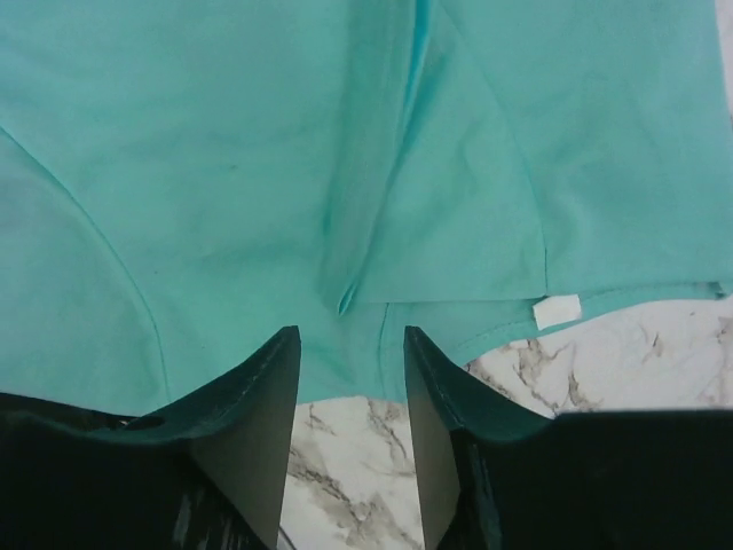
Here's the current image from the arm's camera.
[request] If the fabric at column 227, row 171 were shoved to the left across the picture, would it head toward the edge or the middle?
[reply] The edge
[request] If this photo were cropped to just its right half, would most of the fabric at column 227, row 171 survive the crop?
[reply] No
